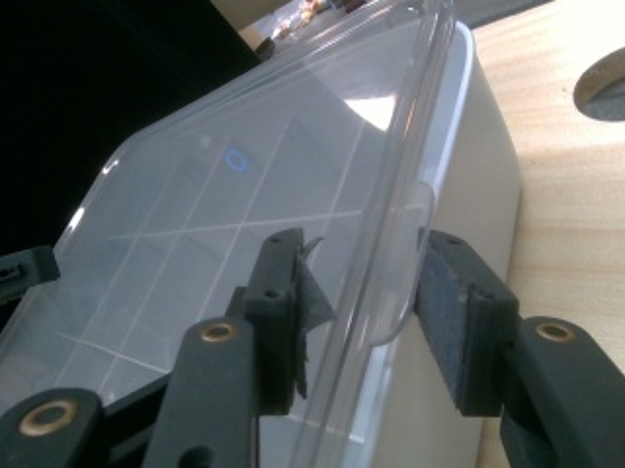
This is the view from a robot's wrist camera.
Operator: Given 70 inches, is pixel (x=28, y=116) nearer the camera than that?
Robot: yep
Operator: Pixel (x=190, y=55) closer than 80 inches to the lens?
Robot: yep
Operator: Which sits in front relative to the camera, pixel (x=565, y=285) or pixel (x=540, y=359)?
Robot: It looks like pixel (x=540, y=359) is nearer.
Operator: Is it pixel (x=612, y=283) or pixel (x=112, y=234) that's farther from the camera?
Robot: Pixel (x=112, y=234) is more distant.
Operator: How far is pixel (x=565, y=285) to pixel (x=112, y=234)?
Robot: I'd say 11.4 inches.
